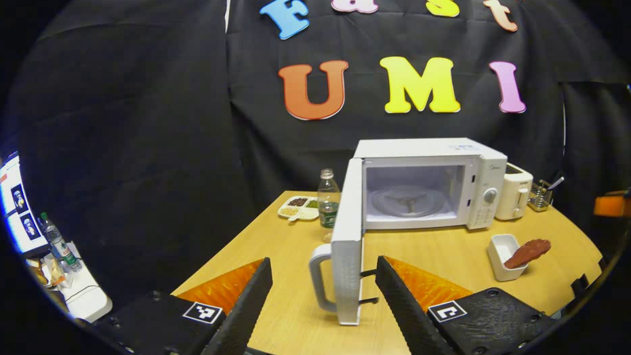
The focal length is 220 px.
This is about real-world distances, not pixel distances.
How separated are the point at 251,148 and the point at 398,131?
0.651m

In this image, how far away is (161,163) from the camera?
0.657 m

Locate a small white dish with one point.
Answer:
(501, 254)

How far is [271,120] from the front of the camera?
35.59 inches

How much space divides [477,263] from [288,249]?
461 millimetres

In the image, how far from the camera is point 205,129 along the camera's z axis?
793mm

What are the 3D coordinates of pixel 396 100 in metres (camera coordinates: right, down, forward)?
(0.335, -0.360, 0.799)

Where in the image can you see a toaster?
(514,192)

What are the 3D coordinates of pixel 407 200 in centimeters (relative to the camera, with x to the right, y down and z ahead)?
(29.2, 8.5, 64.2)

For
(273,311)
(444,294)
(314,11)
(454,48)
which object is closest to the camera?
(444,294)

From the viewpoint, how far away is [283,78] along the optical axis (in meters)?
0.854

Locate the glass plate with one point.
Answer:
(409,201)

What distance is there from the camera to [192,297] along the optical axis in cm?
8.4

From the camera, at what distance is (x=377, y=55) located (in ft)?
2.488

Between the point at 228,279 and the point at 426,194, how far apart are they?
683 mm

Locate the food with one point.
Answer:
(528, 253)

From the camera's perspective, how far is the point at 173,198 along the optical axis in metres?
0.710

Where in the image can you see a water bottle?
[328,200]

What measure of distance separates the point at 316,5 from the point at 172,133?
920 mm

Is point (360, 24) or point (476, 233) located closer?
point (476, 233)

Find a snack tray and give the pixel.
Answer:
[298, 206]

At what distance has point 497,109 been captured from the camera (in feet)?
2.174

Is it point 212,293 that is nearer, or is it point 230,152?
point 212,293
